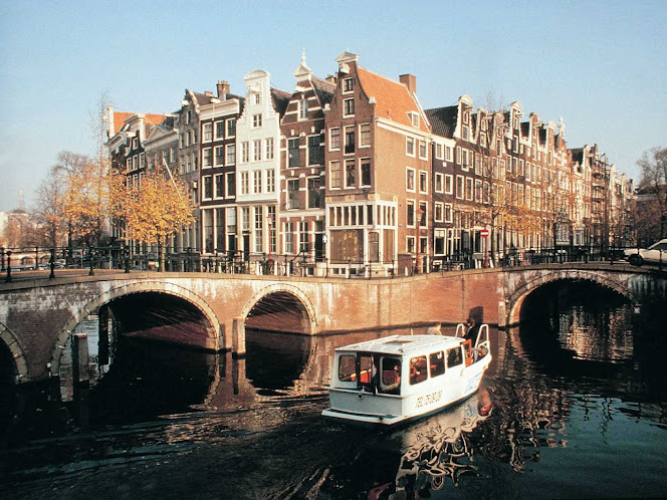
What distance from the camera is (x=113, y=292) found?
26502 mm

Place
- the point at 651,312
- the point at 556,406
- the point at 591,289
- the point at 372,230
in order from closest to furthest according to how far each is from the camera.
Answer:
the point at 556,406
the point at 651,312
the point at 372,230
the point at 591,289

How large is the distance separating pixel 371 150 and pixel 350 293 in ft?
36.3

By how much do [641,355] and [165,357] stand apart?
77.5 ft

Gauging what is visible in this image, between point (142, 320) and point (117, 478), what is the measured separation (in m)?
23.6

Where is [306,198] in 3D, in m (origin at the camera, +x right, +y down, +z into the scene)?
(-2.00, -3.90, 45.92)

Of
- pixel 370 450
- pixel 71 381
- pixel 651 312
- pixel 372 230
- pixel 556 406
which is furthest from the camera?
pixel 372 230

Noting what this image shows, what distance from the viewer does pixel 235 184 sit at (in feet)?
165

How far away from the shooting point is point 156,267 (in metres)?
40.0

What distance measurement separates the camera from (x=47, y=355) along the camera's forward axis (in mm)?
23715

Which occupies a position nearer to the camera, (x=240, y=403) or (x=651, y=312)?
(x=240, y=403)

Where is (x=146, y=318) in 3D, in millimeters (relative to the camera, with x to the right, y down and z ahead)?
(-11091, 4072, 36200)

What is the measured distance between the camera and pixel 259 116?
48.4 m

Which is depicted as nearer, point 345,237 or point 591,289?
point 345,237

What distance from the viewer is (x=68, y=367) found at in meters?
27.4

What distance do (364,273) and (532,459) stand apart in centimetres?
2583

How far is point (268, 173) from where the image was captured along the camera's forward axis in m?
48.0

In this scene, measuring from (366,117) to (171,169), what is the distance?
2288 centimetres

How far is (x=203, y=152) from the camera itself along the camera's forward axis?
172ft

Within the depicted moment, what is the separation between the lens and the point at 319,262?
43.9 m

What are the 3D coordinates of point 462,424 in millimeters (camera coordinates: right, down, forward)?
(4037, 5448, 19052)

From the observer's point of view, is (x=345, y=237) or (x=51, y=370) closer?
(x=51, y=370)

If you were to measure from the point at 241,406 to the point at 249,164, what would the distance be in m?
30.7
